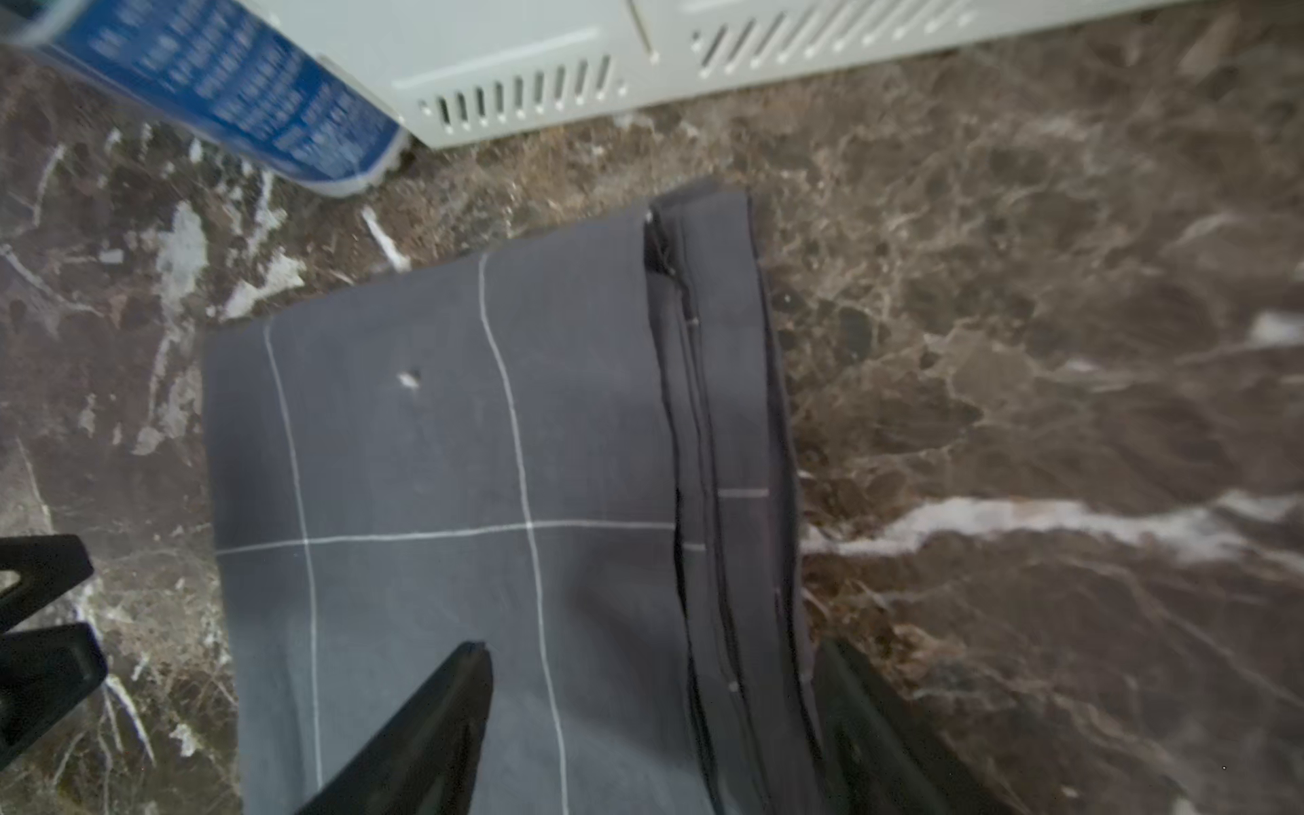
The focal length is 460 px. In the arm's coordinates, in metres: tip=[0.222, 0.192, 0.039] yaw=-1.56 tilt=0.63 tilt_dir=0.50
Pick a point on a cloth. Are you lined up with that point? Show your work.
Cloth: pixel (650, 705)
Where the gripper would land, going straight down: (670, 638)
Error right in the image ≈ -0.006 m
Error up in the image ≈ -0.016 m
Image right, in the arm's axes = (cos(yaw), sin(yaw)) = (cos(-1.56), sin(-1.56)) = (0.011, -1.000)
Image up, in the arm's axes = (-sin(yaw), cos(yaw)) = (1.000, 0.011)
Move = error right × image right + error up × image up = -0.006 × (0.011, -1.000) + (-0.016) × (1.000, 0.011) = (-0.016, 0.006) m
Goal = tip + move = (0.222, 0.192) + (-0.016, 0.006) = (0.206, 0.198) m
Distance to move = √((-0.016)² + 0.006²) = 0.017 m
Lined up (within 0.02 m)? 0.017 < 0.02, so yes
